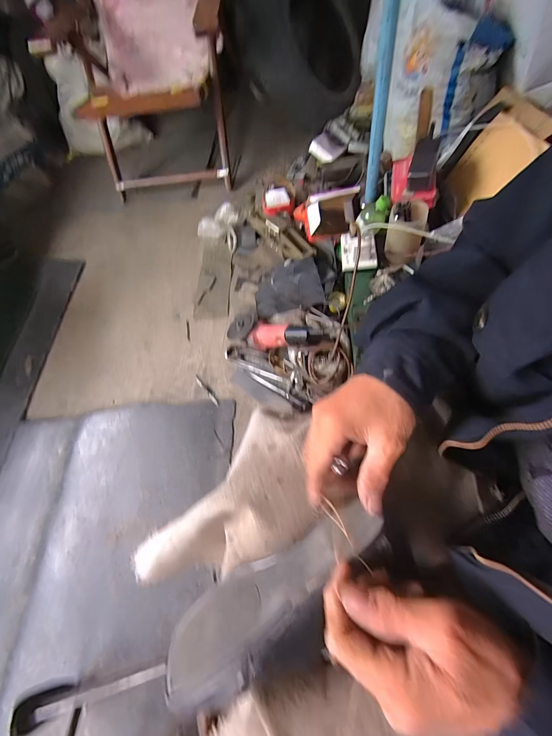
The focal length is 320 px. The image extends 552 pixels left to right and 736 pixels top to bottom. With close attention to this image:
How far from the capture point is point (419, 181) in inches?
26.96

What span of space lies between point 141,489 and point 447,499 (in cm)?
65.8

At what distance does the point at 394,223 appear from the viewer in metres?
0.640

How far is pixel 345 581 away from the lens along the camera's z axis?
23.1 centimetres

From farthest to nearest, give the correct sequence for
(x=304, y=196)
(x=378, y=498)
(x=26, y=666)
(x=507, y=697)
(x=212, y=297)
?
(x=304, y=196) → (x=212, y=297) → (x=26, y=666) → (x=378, y=498) → (x=507, y=697)

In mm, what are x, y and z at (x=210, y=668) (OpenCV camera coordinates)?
(-50, 227, 247)

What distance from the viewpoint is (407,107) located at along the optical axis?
724mm

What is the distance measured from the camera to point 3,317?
87.8 cm

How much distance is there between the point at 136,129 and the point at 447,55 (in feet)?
3.581

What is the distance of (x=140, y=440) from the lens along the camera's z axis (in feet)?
2.615

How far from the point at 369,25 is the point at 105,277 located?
102.7 cm

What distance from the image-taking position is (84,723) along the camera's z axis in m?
0.568

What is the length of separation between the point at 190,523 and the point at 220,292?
0.804 meters

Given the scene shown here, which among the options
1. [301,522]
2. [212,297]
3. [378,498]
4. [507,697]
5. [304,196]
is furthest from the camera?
[304,196]

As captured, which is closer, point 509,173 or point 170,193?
point 509,173

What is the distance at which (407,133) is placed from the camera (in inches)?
30.56

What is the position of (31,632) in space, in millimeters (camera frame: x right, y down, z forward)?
(-483, 521, 640)

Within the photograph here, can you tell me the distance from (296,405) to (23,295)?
869 millimetres

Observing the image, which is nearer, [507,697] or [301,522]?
[507,697]

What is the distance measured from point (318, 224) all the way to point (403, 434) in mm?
725

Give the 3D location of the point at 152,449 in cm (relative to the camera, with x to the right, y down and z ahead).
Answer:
(-30.7, 19.9, 78.9)

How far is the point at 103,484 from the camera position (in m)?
0.753
